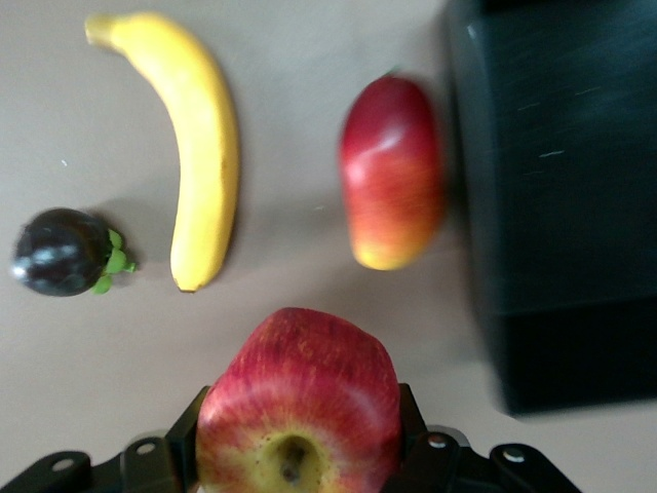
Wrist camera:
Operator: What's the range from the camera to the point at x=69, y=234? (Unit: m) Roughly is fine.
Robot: 0.26
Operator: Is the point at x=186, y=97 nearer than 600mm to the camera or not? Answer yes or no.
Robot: Yes
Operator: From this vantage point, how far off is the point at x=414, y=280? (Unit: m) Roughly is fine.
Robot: 0.30
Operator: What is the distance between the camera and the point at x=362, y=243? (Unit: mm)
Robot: 257
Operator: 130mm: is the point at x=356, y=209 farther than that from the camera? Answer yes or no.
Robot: Yes
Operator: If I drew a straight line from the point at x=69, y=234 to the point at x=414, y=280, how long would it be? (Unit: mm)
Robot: 244
